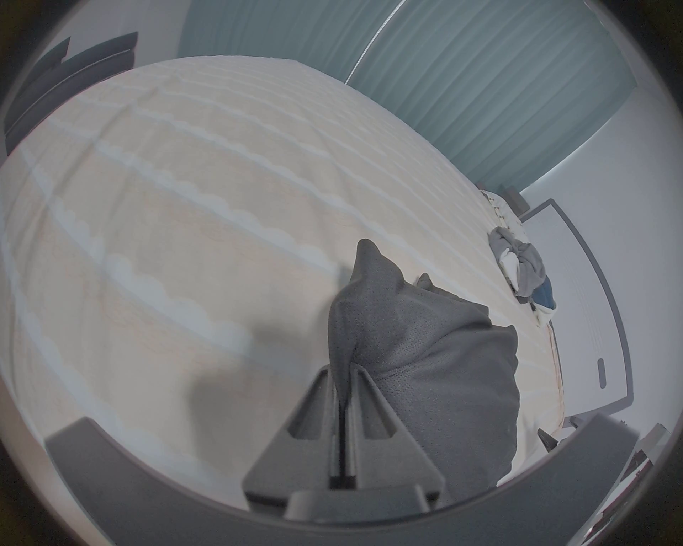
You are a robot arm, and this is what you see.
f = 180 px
[request] Please give distance of point (275, 298) from point (333, 181). Give it in centimetres.
[reply] 15.1 centimeters
[request] Please give distance of point (316, 266) from point (367, 117). Give it in centimetres.
[reply] 55.9 centimeters
[request] Please give distance of point (284, 385) from point (485, 282). Give it in centimetres.
[reply] 38.6 centimeters
